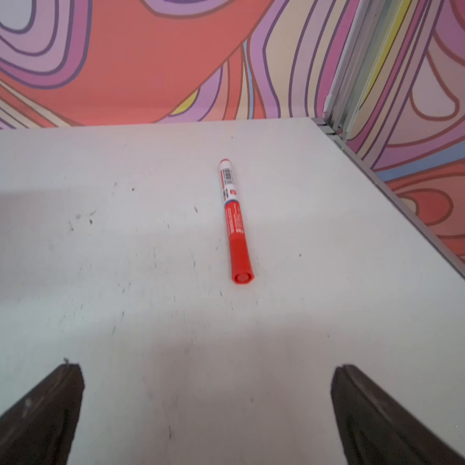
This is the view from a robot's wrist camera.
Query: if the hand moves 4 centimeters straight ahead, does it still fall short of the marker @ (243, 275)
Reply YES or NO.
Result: YES.
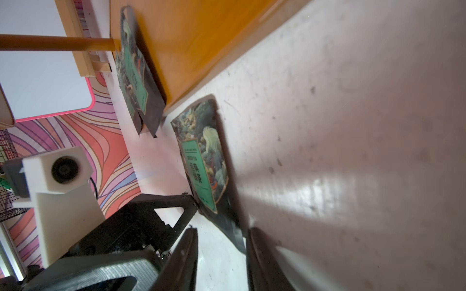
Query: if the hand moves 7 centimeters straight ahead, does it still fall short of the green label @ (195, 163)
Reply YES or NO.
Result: NO.
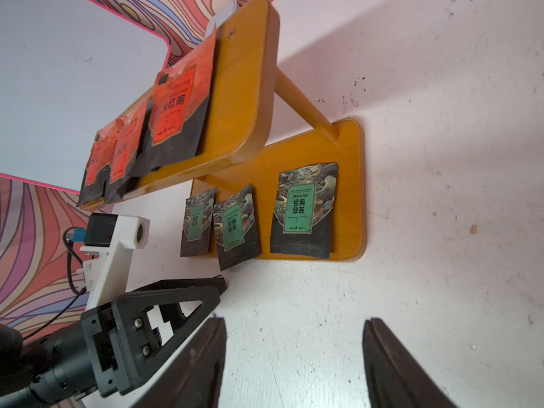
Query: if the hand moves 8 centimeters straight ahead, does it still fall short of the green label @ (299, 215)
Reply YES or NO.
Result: YES.
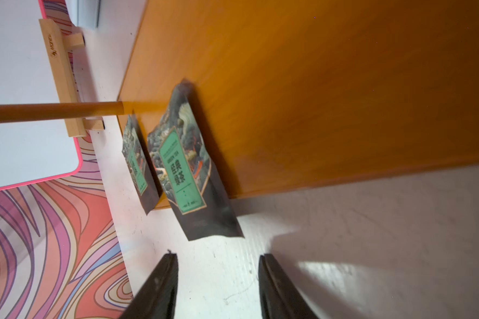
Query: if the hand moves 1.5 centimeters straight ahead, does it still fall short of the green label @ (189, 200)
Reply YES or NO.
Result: YES.
